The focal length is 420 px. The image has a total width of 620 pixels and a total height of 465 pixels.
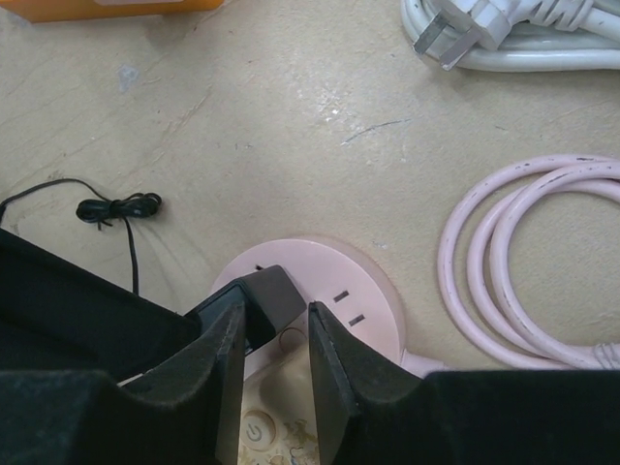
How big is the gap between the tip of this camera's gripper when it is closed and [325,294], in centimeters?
5.8

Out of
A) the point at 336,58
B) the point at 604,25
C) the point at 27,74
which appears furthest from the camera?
the point at 27,74

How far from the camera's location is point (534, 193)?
7.64 inches

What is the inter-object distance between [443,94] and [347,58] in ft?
0.17

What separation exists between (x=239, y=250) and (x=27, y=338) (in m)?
0.13

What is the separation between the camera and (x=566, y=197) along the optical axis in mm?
192

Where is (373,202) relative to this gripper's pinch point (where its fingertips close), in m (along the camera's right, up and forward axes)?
(0.043, 0.043, 0.069)

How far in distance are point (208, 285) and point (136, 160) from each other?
9.2 centimetres

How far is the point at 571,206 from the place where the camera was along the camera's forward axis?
191 millimetres

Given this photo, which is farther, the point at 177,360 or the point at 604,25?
the point at 604,25

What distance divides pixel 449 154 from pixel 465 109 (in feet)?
0.07

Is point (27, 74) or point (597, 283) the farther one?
point (27, 74)

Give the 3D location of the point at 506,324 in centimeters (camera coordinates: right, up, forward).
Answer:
(9.1, -4.3, 20.0)

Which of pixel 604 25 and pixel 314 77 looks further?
pixel 314 77

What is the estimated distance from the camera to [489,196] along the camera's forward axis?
20.1 centimetres

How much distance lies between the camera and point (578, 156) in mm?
190

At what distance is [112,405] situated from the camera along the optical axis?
38 mm

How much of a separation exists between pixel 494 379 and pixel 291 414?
0.420ft

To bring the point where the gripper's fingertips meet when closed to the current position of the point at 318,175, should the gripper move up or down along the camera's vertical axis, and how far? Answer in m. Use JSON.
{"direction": "up", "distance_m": 0.058}

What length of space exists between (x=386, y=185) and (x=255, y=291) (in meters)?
0.09

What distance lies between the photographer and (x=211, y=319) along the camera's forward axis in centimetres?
15.7

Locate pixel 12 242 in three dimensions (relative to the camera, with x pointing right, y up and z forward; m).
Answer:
(-0.085, -0.003, 0.114)

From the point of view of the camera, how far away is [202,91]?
0.24 m

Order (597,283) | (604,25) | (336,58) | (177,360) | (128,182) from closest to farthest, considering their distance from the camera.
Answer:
(177,360)
(604,25)
(597,283)
(336,58)
(128,182)

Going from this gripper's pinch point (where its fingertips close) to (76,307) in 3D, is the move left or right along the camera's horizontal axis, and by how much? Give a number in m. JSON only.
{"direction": "left", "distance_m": 0.064}

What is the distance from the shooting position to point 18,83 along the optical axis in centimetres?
28.6

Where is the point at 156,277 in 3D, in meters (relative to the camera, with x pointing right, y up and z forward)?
(-0.096, -0.028, 0.257)
